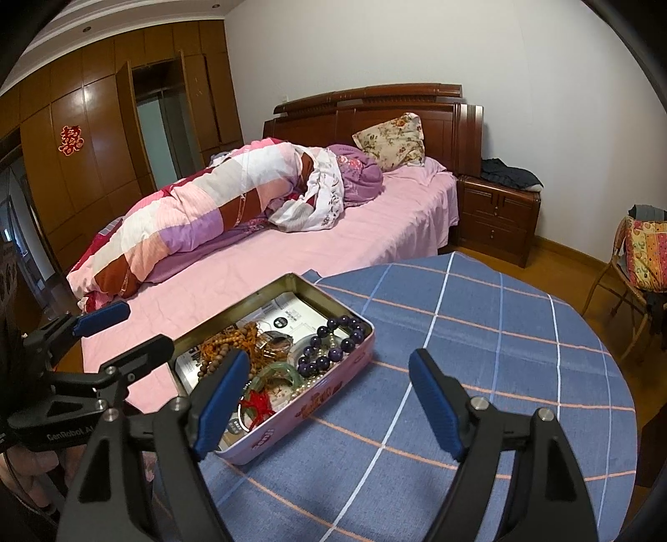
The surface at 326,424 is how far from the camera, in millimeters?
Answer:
I'd say 223mm.
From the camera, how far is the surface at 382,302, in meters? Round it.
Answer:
It's about 0.34m away.
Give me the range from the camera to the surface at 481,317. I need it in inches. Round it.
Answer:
11in or so.
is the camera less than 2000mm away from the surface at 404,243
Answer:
yes
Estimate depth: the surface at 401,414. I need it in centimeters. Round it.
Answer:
Somewhere near 22cm.
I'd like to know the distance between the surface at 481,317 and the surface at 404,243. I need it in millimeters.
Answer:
approx 623mm
